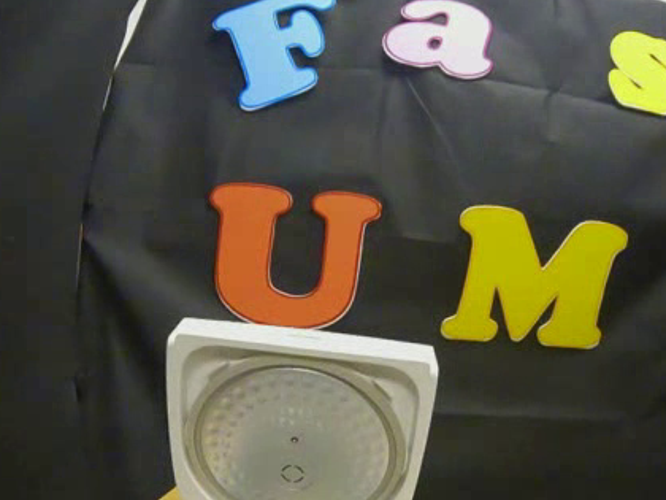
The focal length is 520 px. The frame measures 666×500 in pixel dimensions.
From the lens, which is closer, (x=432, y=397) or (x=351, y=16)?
(x=432, y=397)

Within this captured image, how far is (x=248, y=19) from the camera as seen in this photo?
953mm

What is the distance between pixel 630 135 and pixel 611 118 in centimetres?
5.4

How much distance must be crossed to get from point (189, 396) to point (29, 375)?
1.879ft

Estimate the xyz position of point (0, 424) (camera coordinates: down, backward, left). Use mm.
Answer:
(312, -694, 592)

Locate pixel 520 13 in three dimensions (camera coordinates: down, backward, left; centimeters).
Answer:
(-57.6, -89.9, -36.7)

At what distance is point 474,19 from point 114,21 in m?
0.726

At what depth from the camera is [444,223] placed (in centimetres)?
88.0

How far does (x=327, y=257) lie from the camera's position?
0.893 meters

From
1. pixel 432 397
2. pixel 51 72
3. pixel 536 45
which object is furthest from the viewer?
pixel 536 45

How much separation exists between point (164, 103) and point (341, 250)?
492mm

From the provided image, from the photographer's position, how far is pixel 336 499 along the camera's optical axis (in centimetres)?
40.5

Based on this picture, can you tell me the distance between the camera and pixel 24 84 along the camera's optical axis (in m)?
0.718

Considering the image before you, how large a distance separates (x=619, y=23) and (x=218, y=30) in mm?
845

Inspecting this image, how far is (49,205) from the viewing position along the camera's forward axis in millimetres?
815

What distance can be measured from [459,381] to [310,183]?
48.6 cm

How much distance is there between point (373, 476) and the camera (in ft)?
1.313

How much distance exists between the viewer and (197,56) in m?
0.953

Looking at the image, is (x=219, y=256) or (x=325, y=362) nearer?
(x=325, y=362)

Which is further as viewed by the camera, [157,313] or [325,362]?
[157,313]

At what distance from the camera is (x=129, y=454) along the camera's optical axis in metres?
0.880

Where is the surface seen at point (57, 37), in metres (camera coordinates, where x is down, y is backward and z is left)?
(-0.463, -0.759, 0.512)

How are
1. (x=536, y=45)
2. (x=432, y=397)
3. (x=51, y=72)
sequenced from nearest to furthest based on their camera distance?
(x=432, y=397), (x=51, y=72), (x=536, y=45)
